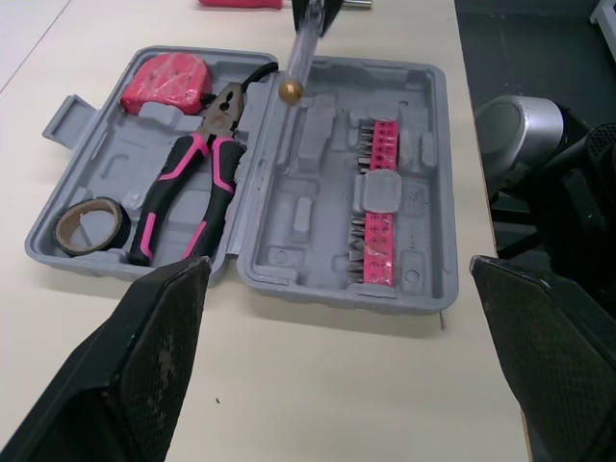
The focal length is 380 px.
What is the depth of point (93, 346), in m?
0.060
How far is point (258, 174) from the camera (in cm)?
23.7
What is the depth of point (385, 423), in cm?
18.5
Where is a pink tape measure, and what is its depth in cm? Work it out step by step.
Location: (164, 81)
Edge pixels: (129, 83), (211, 83)
Size in pixels = 211 - 129 = 82 px
True size ≈ 6.1 cm
Distance from the camera = focal length × true size / size in pixels = 380 × 6.1 / 82 = 28.3 cm
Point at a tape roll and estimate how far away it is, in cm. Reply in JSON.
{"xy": [66, 232], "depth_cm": 22.9}
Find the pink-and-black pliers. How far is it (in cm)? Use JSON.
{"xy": [171, 184], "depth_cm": 23.9}
